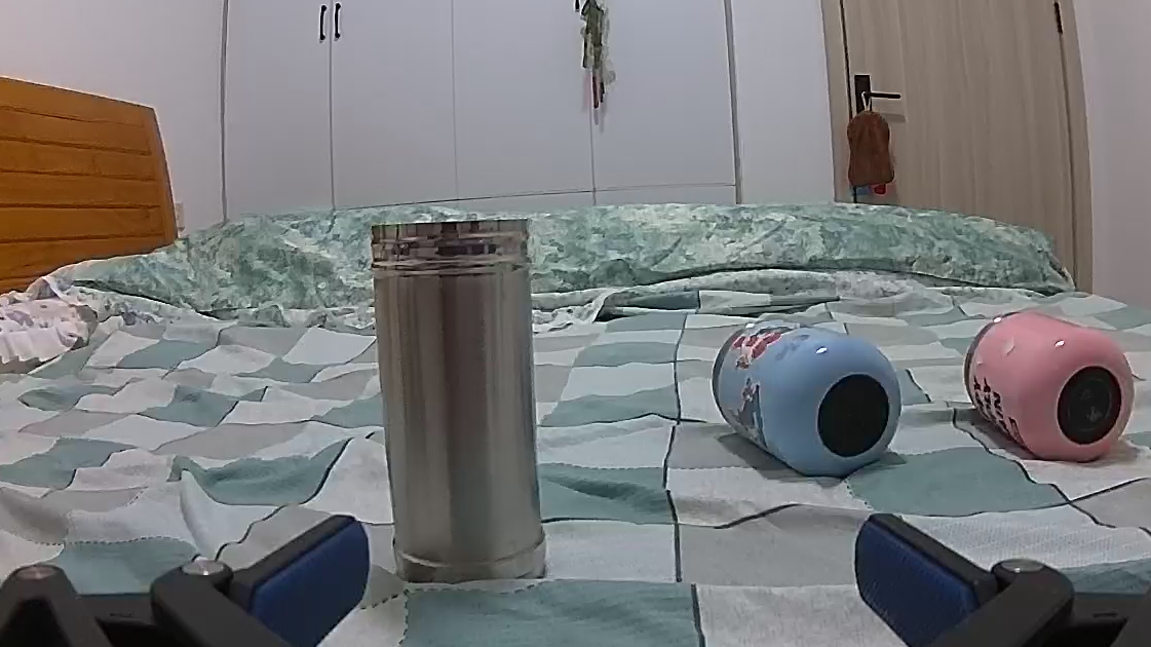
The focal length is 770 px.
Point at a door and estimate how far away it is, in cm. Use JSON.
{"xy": [940, 15], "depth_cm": 217.8}
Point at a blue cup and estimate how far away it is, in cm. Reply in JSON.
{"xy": [807, 401], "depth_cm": 39.5}
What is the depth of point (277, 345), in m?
0.925
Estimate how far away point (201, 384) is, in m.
0.722
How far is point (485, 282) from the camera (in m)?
0.279
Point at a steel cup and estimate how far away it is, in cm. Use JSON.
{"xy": [459, 401], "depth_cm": 27.6}
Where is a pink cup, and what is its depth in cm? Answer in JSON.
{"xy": [1049, 387], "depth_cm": 37.7}
